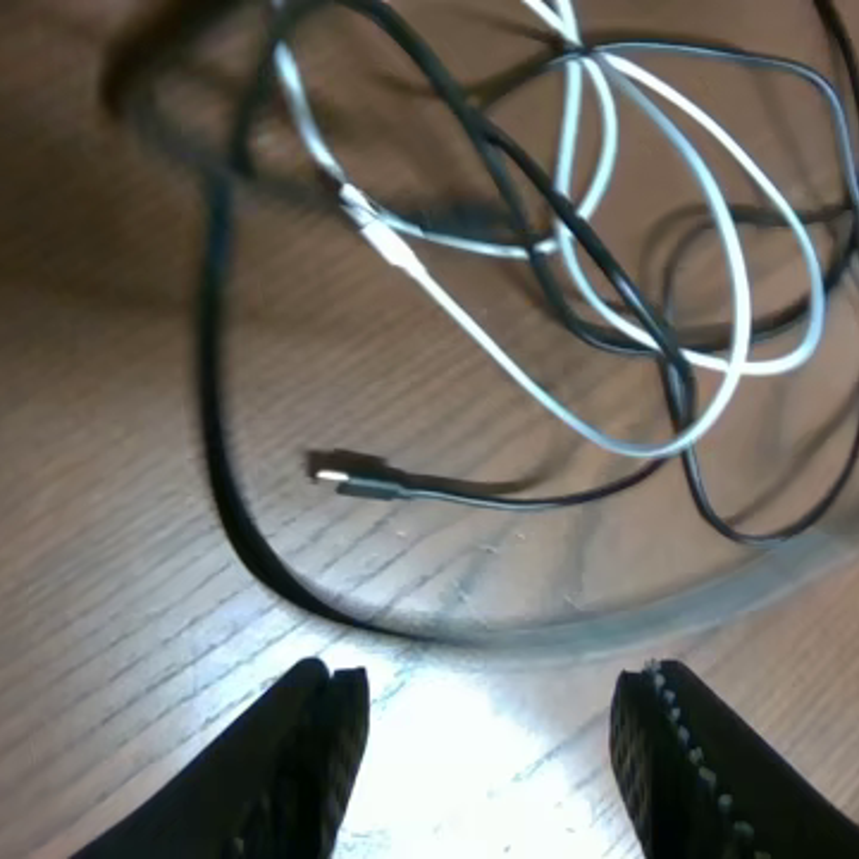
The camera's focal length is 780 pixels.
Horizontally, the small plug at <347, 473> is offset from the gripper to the left.
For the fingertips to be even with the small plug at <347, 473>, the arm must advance 11.9 centimeters.
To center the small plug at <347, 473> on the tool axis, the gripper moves 4.0 centimeters left and 3.4 centimeters down.
